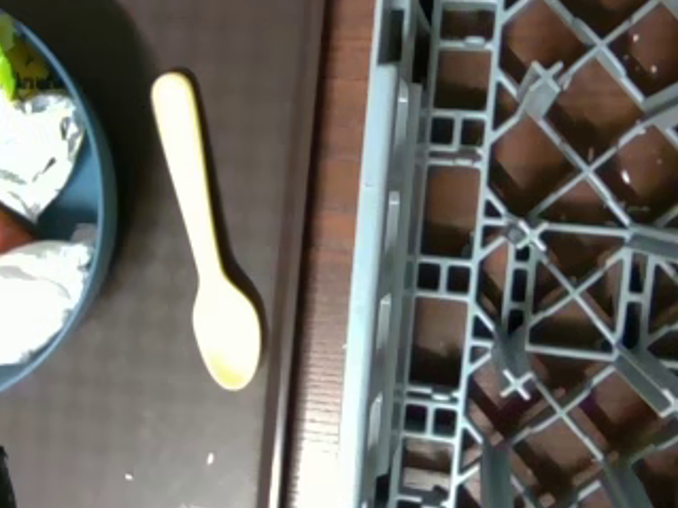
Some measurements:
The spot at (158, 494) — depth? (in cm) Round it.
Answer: 37
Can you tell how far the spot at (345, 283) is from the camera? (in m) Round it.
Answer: 0.34
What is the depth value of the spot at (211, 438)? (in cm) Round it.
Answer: 36
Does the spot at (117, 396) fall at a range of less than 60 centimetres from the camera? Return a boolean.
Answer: true
